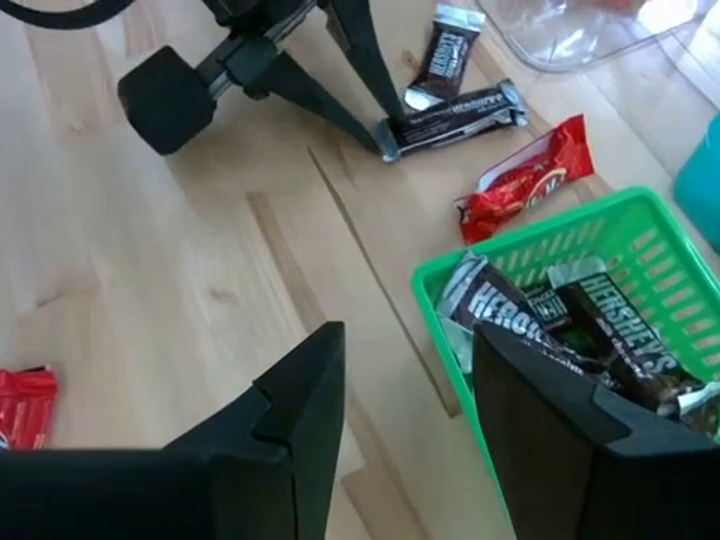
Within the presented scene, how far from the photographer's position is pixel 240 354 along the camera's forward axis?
24.3 cm

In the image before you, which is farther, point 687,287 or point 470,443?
point 470,443

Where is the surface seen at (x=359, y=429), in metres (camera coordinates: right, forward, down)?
(0.000, 0.228, 0.074)

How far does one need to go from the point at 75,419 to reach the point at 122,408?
2.2cm

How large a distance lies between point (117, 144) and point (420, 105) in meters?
0.18

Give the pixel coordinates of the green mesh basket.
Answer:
(677,306)

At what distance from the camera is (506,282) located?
19.2 centimetres

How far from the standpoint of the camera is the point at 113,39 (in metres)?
0.32

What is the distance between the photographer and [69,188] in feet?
0.93

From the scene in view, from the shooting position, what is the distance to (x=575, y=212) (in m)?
0.20

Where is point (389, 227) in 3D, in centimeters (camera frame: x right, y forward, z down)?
(1.6, 26.4, -2.3)

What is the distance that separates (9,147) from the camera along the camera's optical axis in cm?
29.4

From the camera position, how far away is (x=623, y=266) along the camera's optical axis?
226 millimetres

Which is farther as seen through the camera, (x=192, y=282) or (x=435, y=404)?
(x=192, y=282)

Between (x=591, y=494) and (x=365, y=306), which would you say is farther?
(x=365, y=306)

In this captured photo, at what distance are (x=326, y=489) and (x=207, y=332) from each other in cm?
17.8

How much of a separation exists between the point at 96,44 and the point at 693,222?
37.7 cm

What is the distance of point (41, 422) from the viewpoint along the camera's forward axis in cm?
22.8
